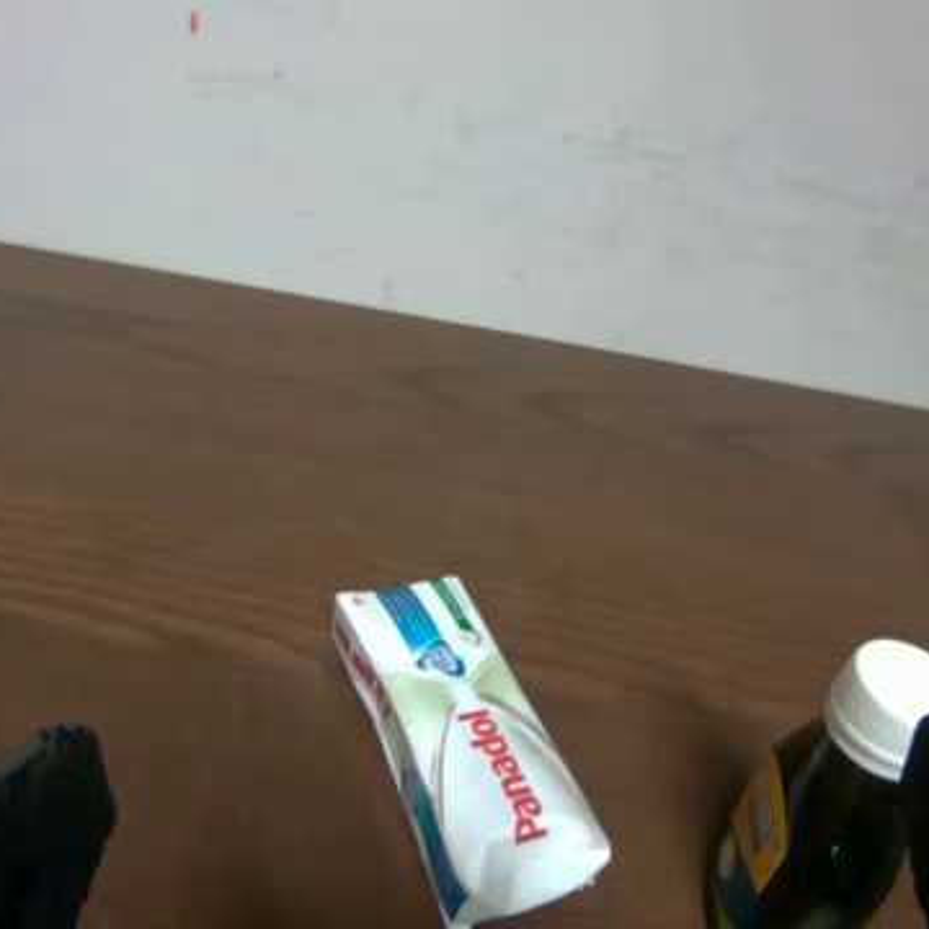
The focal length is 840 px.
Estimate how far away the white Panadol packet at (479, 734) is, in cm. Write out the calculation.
Physical span ≈ 5.1 cm
Edges: (391, 769), (535, 712)
Apparent span = sqrt((535 - 391)^2 + (769 - 712)^2) = 155 px
Distance = focal length * physical span / apparent span = 840 * 5.1 / 155 = 27.6 cm
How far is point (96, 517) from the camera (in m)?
0.375
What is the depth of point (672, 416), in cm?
55.7
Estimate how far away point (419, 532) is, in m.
0.406
